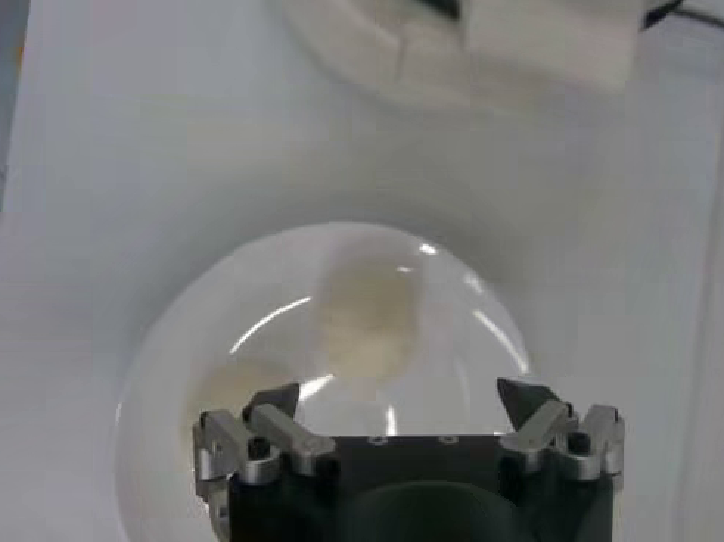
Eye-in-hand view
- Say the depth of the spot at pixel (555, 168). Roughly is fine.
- Around 417 millimetres
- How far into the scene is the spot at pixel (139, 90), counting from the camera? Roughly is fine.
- Around 340 millimetres
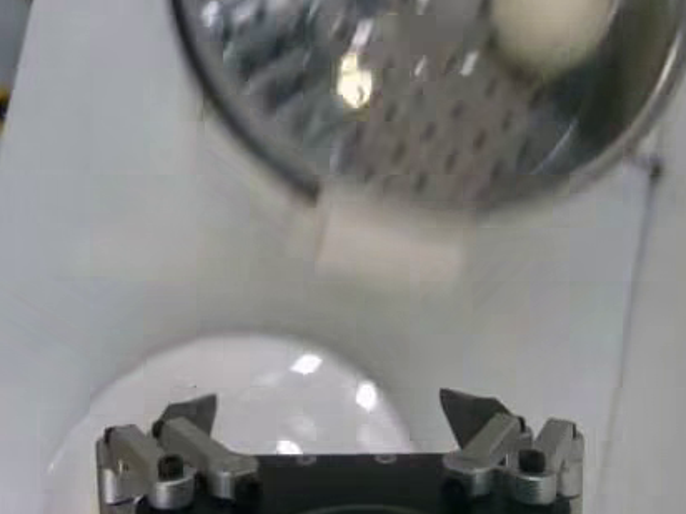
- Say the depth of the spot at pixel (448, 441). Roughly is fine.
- Around 498 millimetres
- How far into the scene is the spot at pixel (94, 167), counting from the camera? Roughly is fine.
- Around 431 millimetres
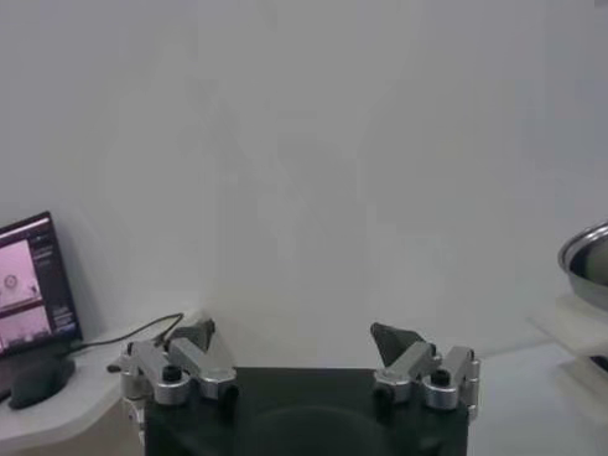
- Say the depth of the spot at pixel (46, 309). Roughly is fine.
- Around 736 millimetres
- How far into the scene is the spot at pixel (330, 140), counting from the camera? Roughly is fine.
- Around 672 millimetres
